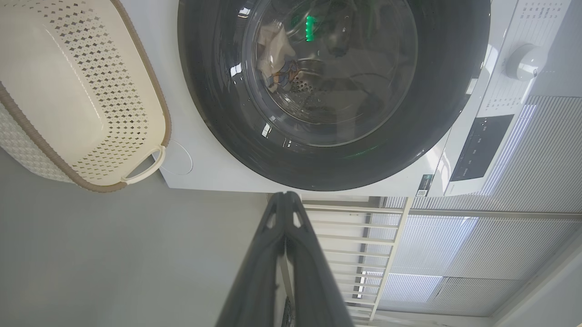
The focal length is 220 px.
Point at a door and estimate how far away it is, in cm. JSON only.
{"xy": [214, 114], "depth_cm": 38.8}
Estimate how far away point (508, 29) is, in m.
0.294
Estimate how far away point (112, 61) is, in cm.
37.4
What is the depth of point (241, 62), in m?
0.383
